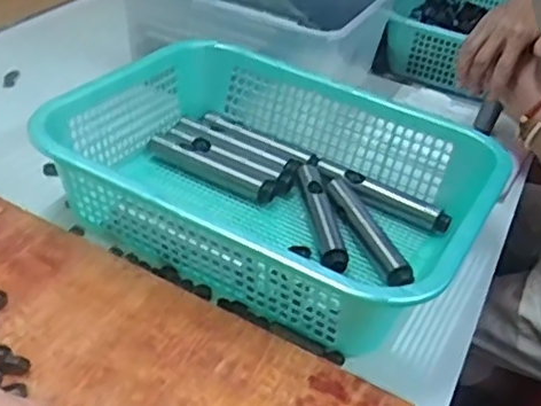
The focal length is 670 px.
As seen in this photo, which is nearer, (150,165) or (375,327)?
(375,327)

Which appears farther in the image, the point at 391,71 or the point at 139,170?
the point at 391,71

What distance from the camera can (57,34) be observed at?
2.929ft

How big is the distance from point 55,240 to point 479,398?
2.291 ft

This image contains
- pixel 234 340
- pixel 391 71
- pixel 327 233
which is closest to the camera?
pixel 234 340

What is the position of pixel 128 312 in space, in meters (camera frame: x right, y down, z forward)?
(-0.116, 0.089, 0.548)

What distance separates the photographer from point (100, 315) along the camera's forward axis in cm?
53.2

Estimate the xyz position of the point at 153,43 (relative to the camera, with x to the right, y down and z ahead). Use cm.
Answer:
(-15.0, -20.4, 85.7)

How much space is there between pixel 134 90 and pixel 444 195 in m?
0.347

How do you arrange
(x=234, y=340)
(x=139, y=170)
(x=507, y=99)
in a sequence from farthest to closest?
(x=507, y=99), (x=139, y=170), (x=234, y=340)

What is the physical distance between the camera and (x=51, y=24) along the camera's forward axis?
89.6 cm

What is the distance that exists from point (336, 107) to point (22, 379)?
16.64 inches

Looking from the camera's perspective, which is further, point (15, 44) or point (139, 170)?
point (15, 44)

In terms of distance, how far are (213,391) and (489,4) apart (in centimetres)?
100.1

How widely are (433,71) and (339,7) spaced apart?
194 millimetres

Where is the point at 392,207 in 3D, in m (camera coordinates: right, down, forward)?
(0.126, 0.004, 0.702)

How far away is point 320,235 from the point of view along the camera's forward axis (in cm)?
64.3

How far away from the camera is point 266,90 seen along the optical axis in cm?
76.4

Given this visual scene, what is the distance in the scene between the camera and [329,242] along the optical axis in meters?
0.627

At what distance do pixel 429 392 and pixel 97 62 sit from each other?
61.4cm

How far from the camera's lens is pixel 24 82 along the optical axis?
2.760ft

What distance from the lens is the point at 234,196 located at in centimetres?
69.8

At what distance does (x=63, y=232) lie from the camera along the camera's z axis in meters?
0.607
